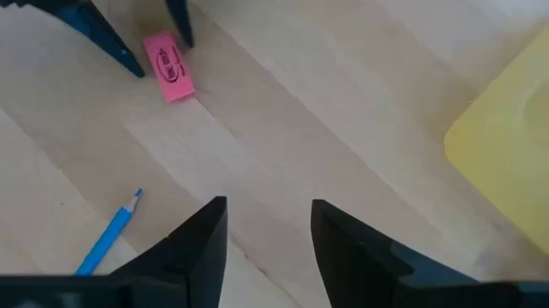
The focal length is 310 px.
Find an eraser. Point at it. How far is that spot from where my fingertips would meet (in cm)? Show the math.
Where the fingertips would meet: pixel (272, 208), depth ≈ 10.9 cm
Eraser: pixel (168, 68), depth ≈ 19.9 cm
Forward = object depth - fingertip depth = 19.9 - 10.9 = 9.0 cm
Right of the fingertips ≈ -5.8 cm
Down from the fingertips ≈ -7.5 cm
Distance = √(forward² + right² + down²) = √(9.0² + (-5.8)² + (-7.5)²) = 13.1 cm
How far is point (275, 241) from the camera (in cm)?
18.9
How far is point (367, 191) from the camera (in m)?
0.196
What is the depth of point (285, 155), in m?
0.198
